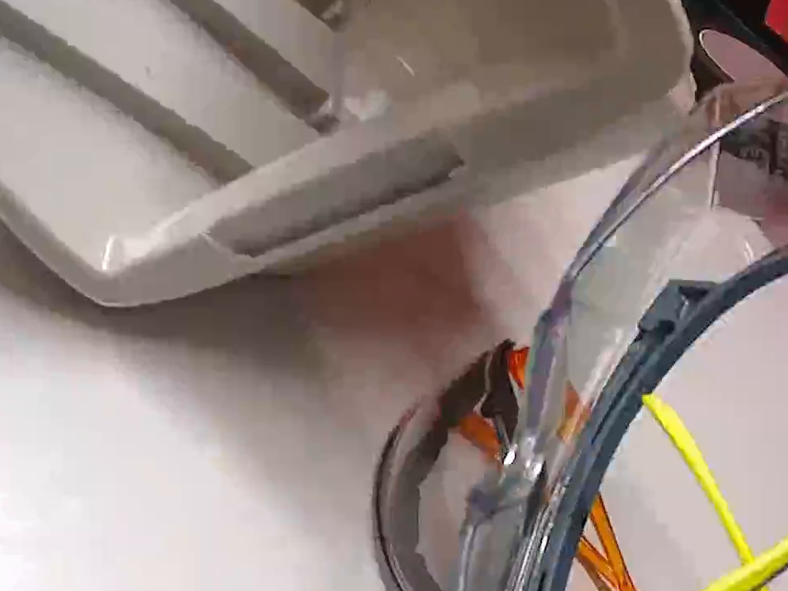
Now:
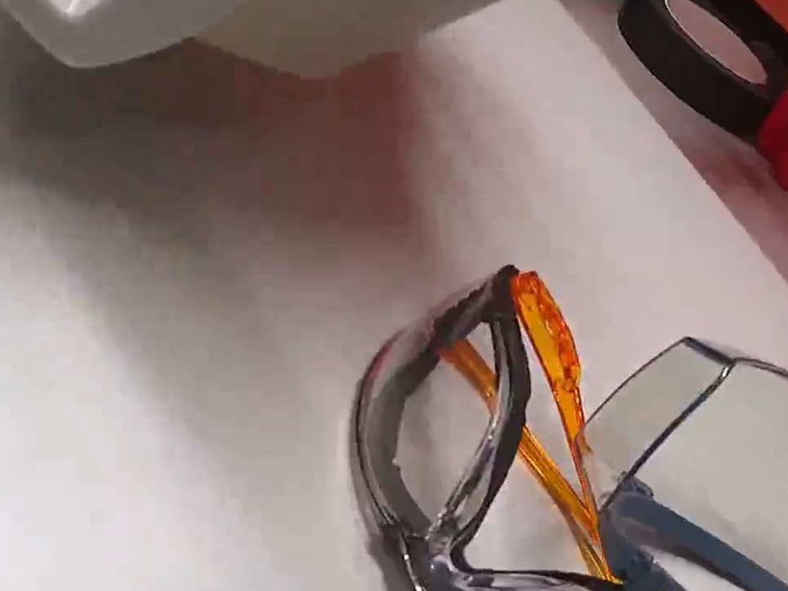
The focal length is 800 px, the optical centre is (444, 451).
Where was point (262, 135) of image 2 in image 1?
hidden
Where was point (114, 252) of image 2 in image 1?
[176, 348]
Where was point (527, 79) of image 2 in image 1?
hidden
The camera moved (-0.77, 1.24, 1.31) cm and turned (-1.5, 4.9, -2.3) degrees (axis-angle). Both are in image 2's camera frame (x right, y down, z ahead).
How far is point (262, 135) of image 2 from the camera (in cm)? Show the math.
Same point in image 1: hidden, so can't triangulate
Depth by eye ≈ 24.0 cm
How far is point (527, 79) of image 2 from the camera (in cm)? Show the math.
Same point in image 1: hidden, so can't triangulate
Depth by eye ≈ 35.2 cm
